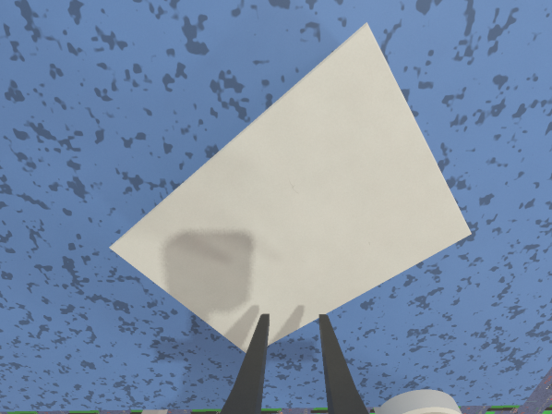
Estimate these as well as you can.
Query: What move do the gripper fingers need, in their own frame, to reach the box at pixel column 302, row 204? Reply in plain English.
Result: The move is 0 centimetres to the right, 5 centimetres up and 3 centimetres forward.
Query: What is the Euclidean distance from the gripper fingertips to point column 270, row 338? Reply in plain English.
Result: My estimate: 6 centimetres.
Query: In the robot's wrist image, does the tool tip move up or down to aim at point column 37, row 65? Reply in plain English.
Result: It's up.
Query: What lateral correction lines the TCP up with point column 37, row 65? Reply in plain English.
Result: 14 centimetres to the left to line up with point column 37, row 65.
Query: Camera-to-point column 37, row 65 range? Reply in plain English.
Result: The camera is 13 centimetres from point column 37, row 65.
